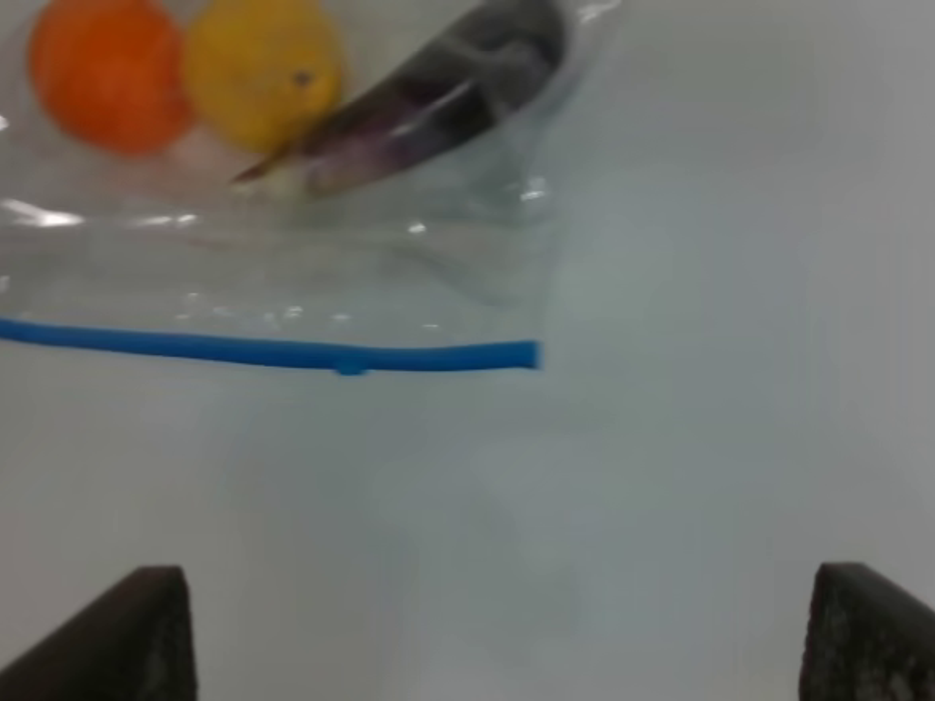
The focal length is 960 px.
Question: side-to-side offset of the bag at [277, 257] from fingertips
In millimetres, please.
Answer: 96mm left

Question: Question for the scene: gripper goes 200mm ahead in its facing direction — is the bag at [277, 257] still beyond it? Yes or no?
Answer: yes

